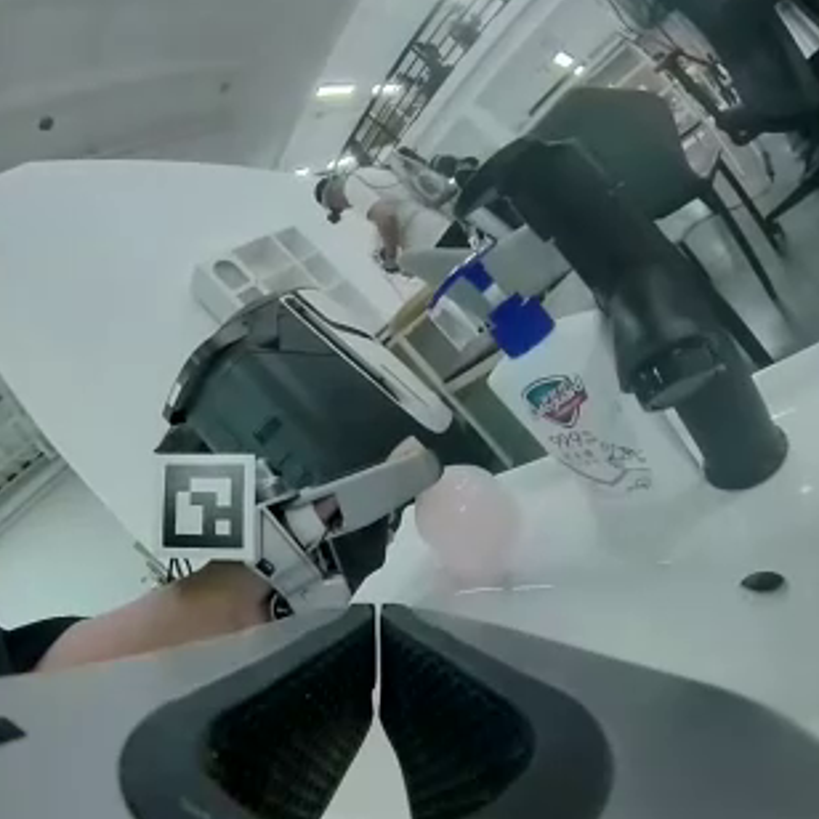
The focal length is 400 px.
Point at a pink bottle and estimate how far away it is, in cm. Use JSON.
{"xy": [469, 522], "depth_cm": 28.7}
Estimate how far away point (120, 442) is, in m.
1.478
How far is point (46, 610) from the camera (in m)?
3.066
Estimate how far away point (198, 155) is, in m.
5.963
